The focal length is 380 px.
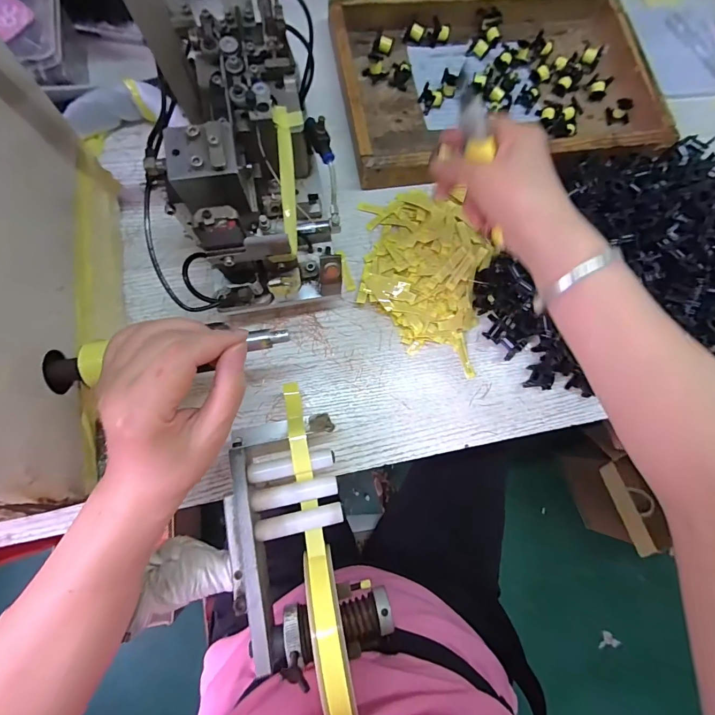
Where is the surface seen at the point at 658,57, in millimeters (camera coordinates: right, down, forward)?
(392, -391, 476)

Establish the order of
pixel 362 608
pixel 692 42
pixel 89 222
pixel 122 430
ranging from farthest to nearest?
pixel 692 42
pixel 89 222
pixel 362 608
pixel 122 430

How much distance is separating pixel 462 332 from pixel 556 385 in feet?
0.348

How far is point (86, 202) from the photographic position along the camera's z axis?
1.033 ft

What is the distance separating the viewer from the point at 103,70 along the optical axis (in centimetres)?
42.3

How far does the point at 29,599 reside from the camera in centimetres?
23.3

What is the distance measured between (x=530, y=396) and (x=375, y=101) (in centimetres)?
36.6

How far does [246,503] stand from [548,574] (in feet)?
3.700

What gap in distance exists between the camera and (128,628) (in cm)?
25.9

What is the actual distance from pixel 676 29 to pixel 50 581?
0.841 meters

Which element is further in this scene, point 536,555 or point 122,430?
point 536,555

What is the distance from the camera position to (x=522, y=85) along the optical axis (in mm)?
424

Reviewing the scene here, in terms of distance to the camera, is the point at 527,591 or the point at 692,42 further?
the point at 527,591

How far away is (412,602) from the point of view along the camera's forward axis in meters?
0.408

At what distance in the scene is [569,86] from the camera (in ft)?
1.413

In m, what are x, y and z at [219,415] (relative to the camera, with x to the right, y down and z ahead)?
(-0.079, 0.033, 0.220)

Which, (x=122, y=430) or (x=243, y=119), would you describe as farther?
(x=243, y=119)

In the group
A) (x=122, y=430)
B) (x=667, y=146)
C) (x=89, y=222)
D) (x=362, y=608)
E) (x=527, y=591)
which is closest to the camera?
(x=122, y=430)

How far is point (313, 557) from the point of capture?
0.889ft

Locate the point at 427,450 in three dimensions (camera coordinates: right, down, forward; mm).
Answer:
(65, 86, 350)

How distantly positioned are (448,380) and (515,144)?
203mm

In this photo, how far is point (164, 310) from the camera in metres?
0.364

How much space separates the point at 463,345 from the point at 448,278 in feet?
0.223
